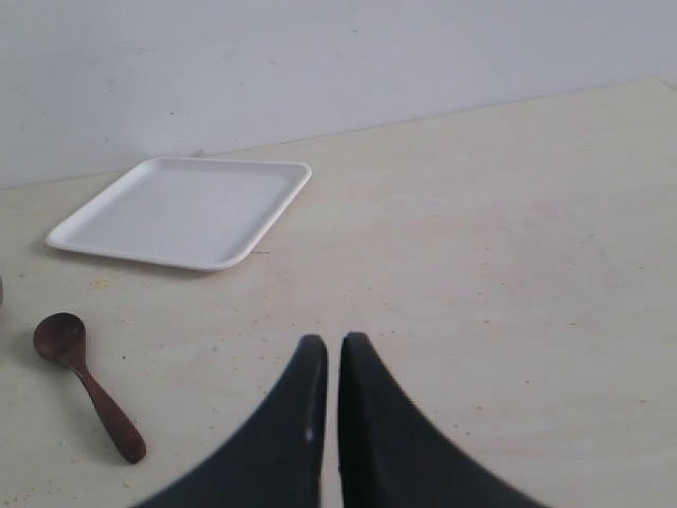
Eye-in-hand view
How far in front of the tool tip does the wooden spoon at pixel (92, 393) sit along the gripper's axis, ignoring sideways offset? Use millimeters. 219 mm
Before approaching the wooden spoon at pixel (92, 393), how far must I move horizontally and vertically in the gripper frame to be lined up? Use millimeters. 174 mm left, then 172 mm down
